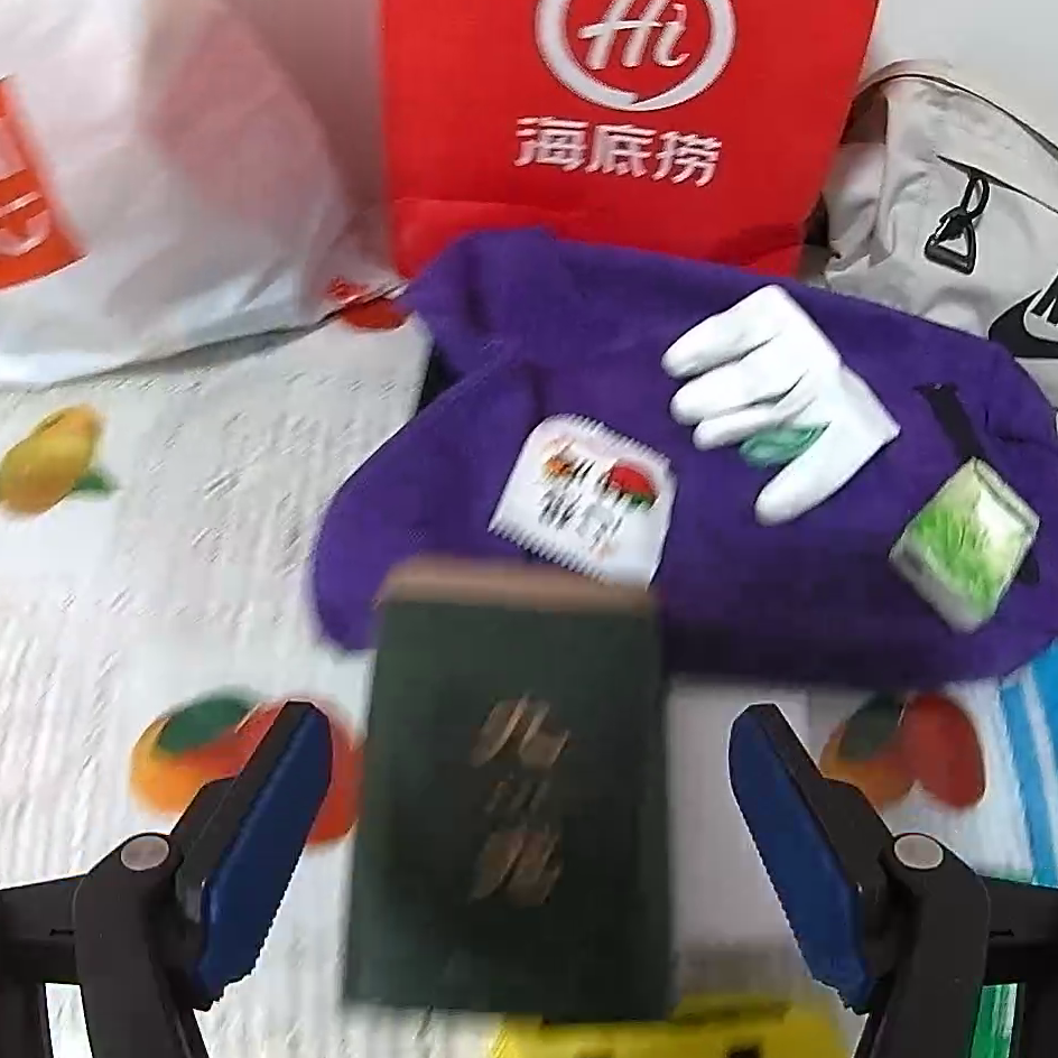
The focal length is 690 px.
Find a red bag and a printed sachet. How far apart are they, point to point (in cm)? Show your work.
Red bag: pixel (622, 38), depth ≈ 24.1 cm
Printed sachet: pixel (583, 498), depth ≈ 26.2 cm
Gap in the image plane ≈ 20.3 cm
Depth gap = 26.2 - 24.1 = 2.1 cm
Total distance = √(gap in the image plane² + depth gap²) = √(20.3² + 2.1²) = 20.4 cm
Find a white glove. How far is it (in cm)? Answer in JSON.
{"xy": [779, 397], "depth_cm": 28.6}
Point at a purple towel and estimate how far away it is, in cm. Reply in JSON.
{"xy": [723, 543], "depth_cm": 27.1}
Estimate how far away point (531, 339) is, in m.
0.323
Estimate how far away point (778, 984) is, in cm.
17.4
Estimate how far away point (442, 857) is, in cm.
14.3
